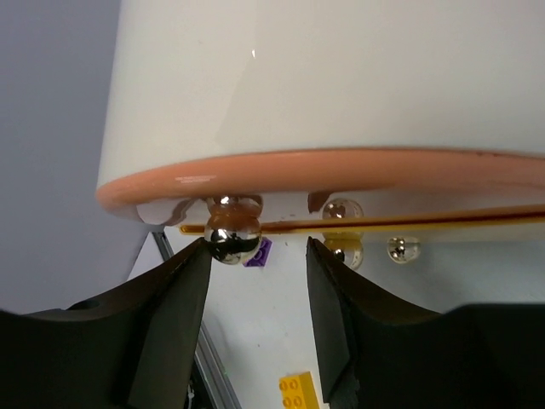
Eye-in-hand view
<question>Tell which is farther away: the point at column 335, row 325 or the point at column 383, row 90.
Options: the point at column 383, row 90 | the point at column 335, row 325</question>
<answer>the point at column 335, row 325</answer>
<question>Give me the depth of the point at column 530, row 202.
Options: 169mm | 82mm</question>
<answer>82mm</answer>
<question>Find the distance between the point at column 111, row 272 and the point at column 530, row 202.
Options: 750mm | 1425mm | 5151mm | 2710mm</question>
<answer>750mm</answer>
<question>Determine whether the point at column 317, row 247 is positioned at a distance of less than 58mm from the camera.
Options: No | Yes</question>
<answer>No</answer>
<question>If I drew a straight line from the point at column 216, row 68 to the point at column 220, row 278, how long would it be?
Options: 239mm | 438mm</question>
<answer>438mm</answer>
